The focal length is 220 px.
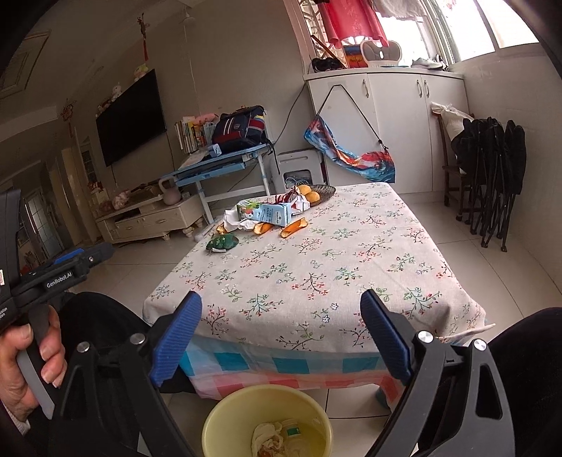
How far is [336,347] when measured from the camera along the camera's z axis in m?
0.234

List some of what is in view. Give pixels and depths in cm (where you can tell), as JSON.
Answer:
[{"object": "blue desk", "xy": [218, 165], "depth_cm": 136.2}, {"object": "white cabinet", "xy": [386, 123], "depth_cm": 115.5}, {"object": "floral-cloth table", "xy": [351, 267], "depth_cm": 29.7}, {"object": "woven basket", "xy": [325, 190]}, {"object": "yellow bin", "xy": [218, 422]}, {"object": "blue-white milk carton", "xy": [270, 213], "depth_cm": 47.2}]

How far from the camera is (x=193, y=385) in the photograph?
0.342 meters

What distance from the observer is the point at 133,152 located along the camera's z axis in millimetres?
1860

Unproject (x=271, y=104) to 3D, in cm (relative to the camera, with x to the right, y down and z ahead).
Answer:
(-7.2, -101.9, 145.2)

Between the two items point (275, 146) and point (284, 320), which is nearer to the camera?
point (284, 320)

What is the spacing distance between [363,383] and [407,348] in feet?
1.223

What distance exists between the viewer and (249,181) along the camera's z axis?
68.59 inches

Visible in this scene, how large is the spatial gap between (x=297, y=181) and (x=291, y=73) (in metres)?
0.862

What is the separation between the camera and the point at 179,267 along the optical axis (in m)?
0.408

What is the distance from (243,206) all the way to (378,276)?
341 mm

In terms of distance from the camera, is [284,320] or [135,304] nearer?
[284,320]

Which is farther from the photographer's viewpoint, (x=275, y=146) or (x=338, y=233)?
(x=275, y=146)

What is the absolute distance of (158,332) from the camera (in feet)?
0.236

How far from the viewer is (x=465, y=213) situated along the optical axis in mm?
1040

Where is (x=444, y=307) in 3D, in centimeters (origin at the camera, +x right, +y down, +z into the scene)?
(18.9, 8.2, 18.6)

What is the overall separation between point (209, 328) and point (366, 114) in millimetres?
1433

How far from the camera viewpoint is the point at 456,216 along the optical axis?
3.557 feet
